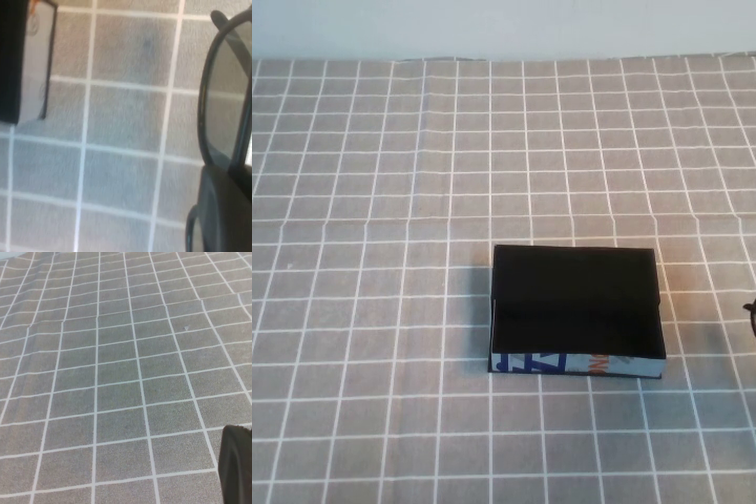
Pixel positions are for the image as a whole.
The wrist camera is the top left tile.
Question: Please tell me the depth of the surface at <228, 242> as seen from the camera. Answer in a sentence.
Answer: The surface at <228, 242> sits about 7.1 cm away.

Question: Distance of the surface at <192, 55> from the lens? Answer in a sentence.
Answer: Its depth is about 17.8 cm.

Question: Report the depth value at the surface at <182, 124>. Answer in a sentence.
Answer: I'd say 18.5 cm.

